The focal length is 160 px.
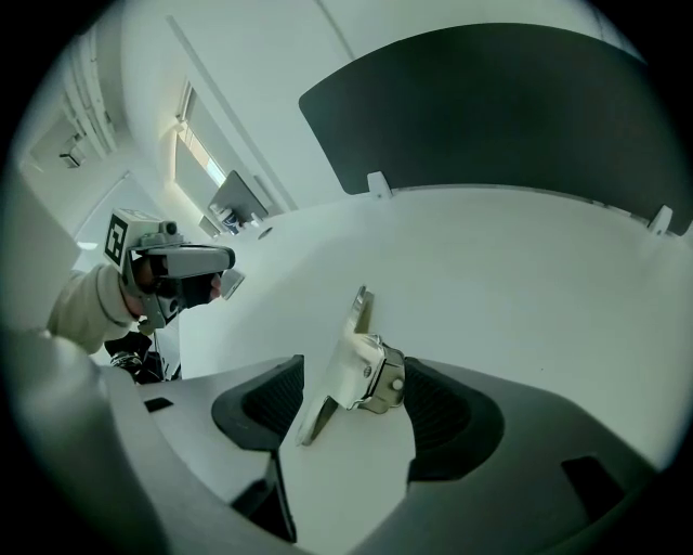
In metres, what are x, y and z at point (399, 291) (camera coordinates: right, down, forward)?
(0.060, 0.018, 0.189)

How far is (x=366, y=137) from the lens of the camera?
0.252 m

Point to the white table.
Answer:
(519,282)

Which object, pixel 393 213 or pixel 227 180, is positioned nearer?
pixel 393 213

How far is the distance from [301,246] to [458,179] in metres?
0.355

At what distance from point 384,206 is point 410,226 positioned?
0.321ft

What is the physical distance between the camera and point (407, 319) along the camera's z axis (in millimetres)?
163

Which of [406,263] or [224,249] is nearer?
[224,249]

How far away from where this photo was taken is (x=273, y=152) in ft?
1.691

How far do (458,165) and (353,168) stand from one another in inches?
8.27

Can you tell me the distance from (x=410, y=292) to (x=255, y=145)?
793mm

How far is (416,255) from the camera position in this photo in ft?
0.686

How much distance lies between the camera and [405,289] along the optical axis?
0.610 feet

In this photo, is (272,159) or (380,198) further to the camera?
(272,159)

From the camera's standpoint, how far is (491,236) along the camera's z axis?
0.169 metres

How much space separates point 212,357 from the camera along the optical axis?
10.19 inches

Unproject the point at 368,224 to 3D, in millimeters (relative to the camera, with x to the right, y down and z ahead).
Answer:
(38, -98, 302)

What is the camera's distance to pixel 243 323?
0.286 meters
